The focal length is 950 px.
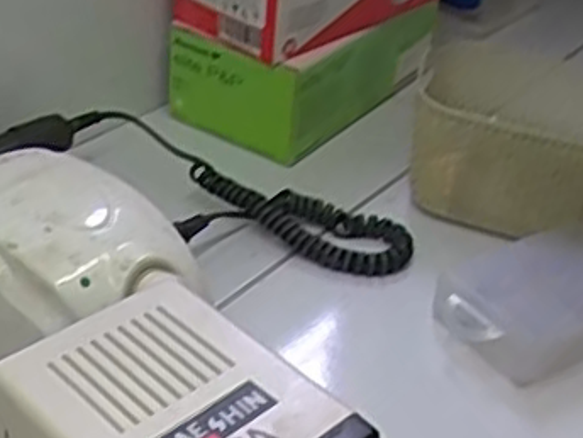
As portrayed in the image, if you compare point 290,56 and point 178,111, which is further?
point 178,111

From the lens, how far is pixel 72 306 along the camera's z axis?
1.435 ft

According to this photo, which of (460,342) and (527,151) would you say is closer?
(460,342)

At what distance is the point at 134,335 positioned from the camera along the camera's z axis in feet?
1.273

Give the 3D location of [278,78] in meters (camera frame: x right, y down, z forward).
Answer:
(-0.009, -0.095, 0.650)

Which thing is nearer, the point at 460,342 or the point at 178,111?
the point at 460,342

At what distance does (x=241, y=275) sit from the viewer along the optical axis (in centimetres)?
59.4

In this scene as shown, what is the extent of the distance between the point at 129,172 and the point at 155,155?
27 millimetres

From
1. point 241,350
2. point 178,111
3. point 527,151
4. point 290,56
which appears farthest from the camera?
point 178,111

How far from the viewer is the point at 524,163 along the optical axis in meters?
0.592

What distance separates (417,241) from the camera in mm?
611

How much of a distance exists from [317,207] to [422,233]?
0.069 metres

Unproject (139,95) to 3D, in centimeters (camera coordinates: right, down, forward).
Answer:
(-11.4, -9.3, 71.3)

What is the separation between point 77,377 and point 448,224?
1.095 feet

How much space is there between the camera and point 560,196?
596mm

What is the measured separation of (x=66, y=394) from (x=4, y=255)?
0.388 ft

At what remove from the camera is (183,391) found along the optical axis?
36.5cm

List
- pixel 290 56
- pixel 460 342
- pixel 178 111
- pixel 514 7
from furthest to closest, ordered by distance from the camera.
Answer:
pixel 514 7 → pixel 178 111 → pixel 290 56 → pixel 460 342

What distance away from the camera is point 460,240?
2.042ft

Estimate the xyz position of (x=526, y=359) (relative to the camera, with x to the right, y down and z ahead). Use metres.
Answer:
(0.125, 0.075, 0.518)

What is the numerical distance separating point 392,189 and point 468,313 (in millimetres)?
162

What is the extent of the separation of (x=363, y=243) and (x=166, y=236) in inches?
6.26

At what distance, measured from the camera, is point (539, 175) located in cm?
59.2
